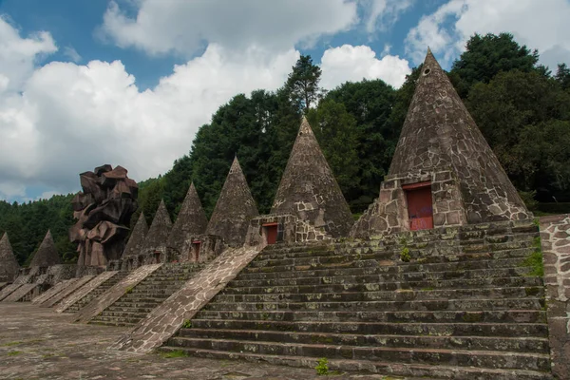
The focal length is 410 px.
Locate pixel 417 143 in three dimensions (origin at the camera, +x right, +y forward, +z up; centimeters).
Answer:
(343, 1065, 119)

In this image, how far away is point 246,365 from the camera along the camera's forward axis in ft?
15.6

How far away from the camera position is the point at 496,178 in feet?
32.4

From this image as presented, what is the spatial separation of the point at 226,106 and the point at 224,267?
1076 inches

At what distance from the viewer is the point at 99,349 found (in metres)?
6.31

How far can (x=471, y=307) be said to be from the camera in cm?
459

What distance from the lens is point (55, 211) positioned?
59906 millimetres

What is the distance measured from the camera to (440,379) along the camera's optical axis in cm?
371

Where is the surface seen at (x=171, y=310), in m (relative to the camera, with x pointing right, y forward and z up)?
(-1.95, 7.09, -2.07)

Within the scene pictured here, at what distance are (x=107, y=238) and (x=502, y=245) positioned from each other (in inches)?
1174

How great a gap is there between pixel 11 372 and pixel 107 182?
29.2 m

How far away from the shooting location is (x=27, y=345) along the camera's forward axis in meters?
6.70

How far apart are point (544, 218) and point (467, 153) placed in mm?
4639

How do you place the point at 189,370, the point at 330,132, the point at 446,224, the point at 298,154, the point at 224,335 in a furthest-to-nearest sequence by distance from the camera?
the point at 330,132 → the point at 298,154 → the point at 446,224 → the point at 224,335 → the point at 189,370

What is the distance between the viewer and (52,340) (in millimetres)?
7328

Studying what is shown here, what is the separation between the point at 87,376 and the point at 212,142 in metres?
30.2

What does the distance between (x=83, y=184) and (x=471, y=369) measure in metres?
33.4

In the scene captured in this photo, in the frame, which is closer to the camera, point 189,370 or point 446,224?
point 189,370

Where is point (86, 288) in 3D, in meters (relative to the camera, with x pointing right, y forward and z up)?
(-7.69, 16.00, -3.82)

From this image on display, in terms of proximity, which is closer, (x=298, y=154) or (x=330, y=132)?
(x=298, y=154)

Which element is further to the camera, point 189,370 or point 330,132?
point 330,132

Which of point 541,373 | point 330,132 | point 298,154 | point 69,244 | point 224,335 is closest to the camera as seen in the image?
point 541,373

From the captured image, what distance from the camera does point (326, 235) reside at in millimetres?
13094
